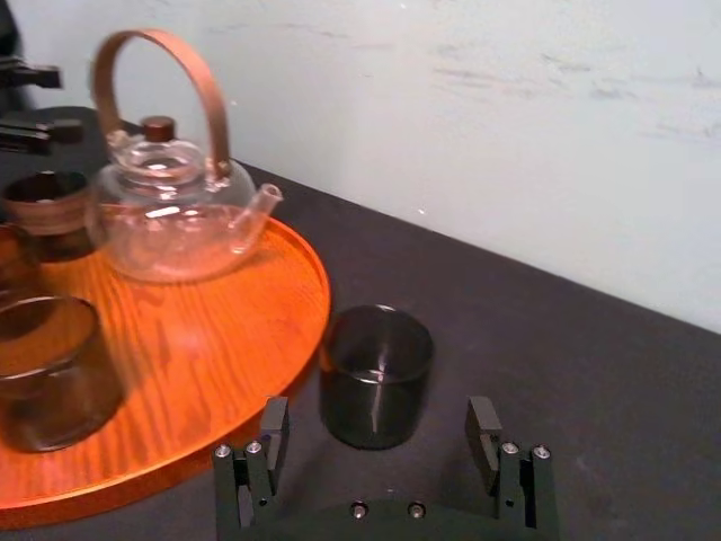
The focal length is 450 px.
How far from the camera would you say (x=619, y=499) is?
24.2cm

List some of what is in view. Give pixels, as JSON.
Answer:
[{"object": "glass", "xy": [377, 375]}]

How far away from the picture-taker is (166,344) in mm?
315

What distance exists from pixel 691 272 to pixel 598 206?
0.093 meters

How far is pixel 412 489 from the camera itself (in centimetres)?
24.0

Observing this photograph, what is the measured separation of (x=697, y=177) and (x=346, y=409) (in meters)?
0.325

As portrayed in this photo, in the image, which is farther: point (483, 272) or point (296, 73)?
point (296, 73)

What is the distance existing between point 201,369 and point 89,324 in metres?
0.073

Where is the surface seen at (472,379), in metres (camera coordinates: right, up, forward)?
(0.077, -0.071, 0.310)

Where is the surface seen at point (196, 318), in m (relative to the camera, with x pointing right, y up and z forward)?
(-0.128, -0.031, 0.341)

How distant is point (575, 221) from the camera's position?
1.347ft

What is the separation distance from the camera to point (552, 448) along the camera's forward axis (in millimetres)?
268

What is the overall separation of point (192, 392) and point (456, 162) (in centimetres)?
32.7

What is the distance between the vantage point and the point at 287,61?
1.694 feet

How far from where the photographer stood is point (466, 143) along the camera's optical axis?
1.431 ft

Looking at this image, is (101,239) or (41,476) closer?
(41,476)

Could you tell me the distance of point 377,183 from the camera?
51.9 centimetres

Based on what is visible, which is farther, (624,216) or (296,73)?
(296,73)
